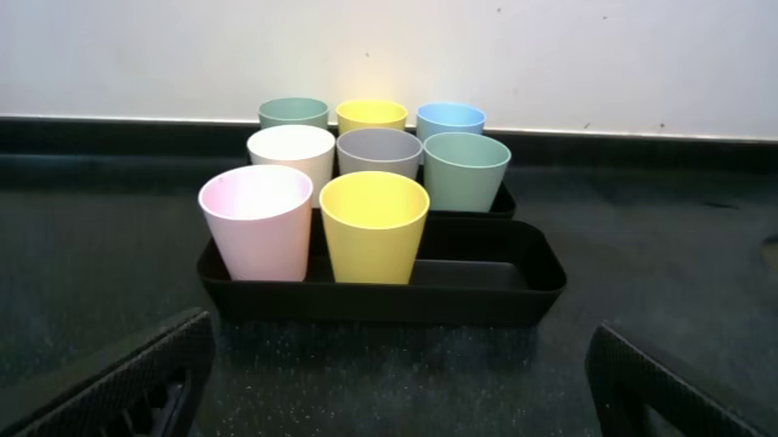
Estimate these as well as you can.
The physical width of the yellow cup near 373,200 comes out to 62 mm.
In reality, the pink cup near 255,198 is 65 mm wide.
